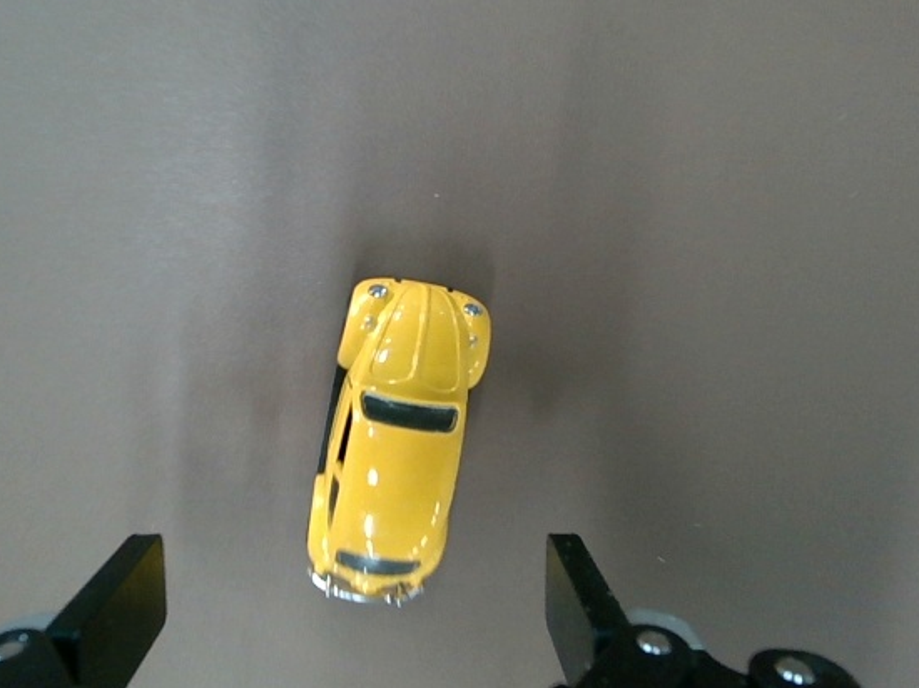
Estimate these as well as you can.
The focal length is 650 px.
1. With respect to the gripper, is the yellow beetle car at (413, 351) located on the left or on the right?
right
2. In the image seen by the wrist camera, must the arm shift upward or downward to aim at the yellow beetle car?
up
3. Measured only along the gripper's pointing direction, how far away from the fingertips is the yellow beetle car? (in meters)
0.037
